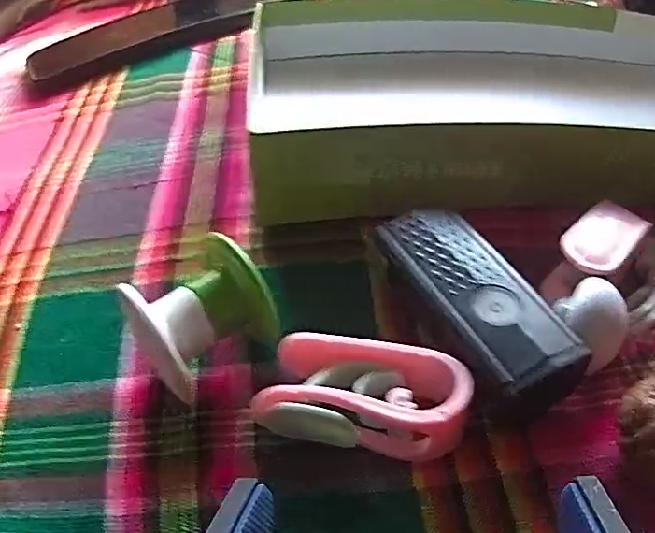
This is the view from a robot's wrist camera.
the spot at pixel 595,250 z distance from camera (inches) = 5.9
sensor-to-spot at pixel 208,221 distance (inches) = 8.0
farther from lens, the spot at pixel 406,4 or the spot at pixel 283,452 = spot at pixel 406,4
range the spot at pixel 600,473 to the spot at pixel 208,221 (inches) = 5.9
